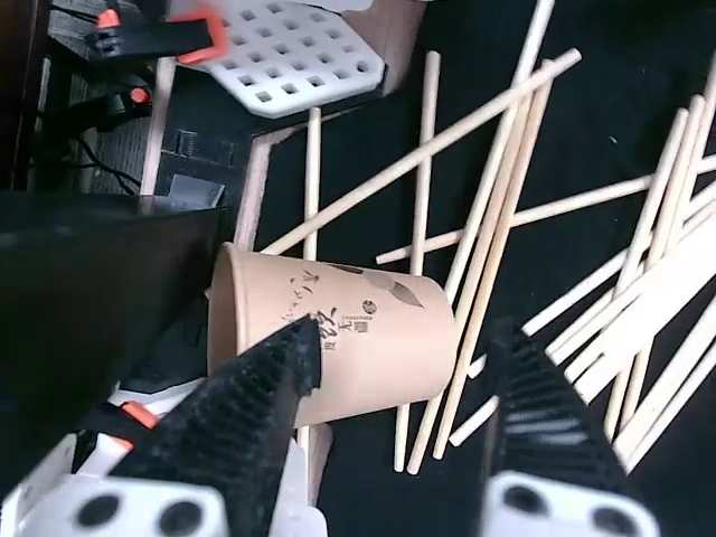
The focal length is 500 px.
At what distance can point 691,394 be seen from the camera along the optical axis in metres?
0.264

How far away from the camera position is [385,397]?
17.7 cm

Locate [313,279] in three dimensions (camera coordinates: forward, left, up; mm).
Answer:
(167, 18, -3)

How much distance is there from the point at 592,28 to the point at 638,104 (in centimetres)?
4.1

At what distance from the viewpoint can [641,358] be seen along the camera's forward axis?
253 mm

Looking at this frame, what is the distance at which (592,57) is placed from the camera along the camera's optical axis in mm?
229

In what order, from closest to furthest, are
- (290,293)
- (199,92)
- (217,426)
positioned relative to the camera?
(217,426), (290,293), (199,92)

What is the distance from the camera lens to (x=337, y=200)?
226mm

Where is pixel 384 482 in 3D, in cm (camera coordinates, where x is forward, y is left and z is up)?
(25.0, -0.8, -10.6)

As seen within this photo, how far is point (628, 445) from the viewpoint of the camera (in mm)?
261

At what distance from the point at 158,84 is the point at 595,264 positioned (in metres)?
0.213

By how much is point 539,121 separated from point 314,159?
4.05 inches

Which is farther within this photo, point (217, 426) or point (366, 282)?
point (366, 282)

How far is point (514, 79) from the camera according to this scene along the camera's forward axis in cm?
22.4

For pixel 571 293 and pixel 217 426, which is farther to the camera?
pixel 571 293

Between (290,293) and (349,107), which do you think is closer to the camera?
(290,293)

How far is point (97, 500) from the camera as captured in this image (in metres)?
0.073

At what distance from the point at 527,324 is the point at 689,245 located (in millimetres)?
88

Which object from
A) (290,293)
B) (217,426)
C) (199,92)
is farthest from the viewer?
(199,92)

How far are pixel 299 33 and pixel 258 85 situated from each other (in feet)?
0.090

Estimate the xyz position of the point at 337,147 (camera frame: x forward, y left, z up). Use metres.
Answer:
(0.222, 0.013, 0.054)

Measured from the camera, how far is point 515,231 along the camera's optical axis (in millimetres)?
238

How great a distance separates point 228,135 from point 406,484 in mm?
185
